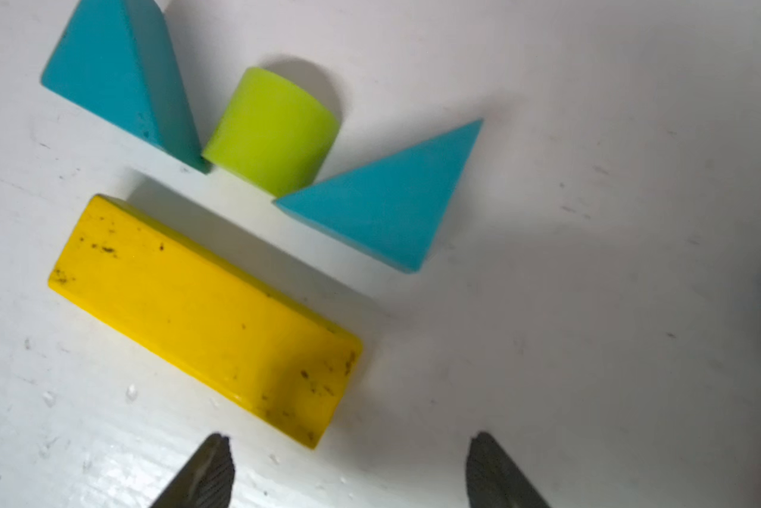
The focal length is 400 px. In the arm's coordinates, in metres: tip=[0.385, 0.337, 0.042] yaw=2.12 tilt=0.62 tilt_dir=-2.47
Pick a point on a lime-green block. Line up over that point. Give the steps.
Lime-green block: pixel (273, 129)
Going straight down, the gripper lands at: (359, 419)
Gap right in the picture ≈ -0.024 m
Gap up in the picture ≈ 0.079 m
Picture right, in the arm's axes = (cos(yaw), sin(yaw)) = (cos(2.12), sin(2.12)) = (-0.522, 0.853)
Picture up, in the arm's axes = (-sin(yaw), cos(yaw)) = (-0.853, -0.522)
Move = gap right * picture right + gap up * picture up = -0.024 * (-0.522, 0.853) + 0.079 * (-0.853, -0.522) = (-0.055, -0.062) m
Target = tip + move = (0.385, 0.337) + (-0.055, -0.062) = (0.330, 0.275) m
Distance to move = sqrt((-0.055)^2 + (-0.062)^2) = 0.083 m
Lined up already (within 0.02 m)? 0.083 >= 0.02, so no
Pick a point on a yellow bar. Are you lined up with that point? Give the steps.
Yellow bar: pixel (208, 318)
Going straight down, the gripper lands at: (359, 419)
Gap right in the picture ≈ -0.042 m
Gap up in the picture ≈ 0.029 m
Picture right, in the arm's axes = (cos(yaw), sin(yaw)) = (cos(2.12), sin(2.12)) = (-0.522, 0.853)
Picture up, in the arm's axes = (-sin(yaw), cos(yaw)) = (-0.853, -0.522)
Move = gap right * picture right + gap up * picture up = -0.042 * (-0.522, 0.853) + 0.029 * (-0.853, -0.522) = (-0.003, -0.051) m
Target = tip + move = (0.385, 0.337) + (-0.003, -0.051) = (0.382, 0.286) m
Distance to move = sqrt((-0.003)^2 + (-0.051)^2) = 0.051 m
Lined up (within 0.02 m)? 0.051 >= 0.02, so no
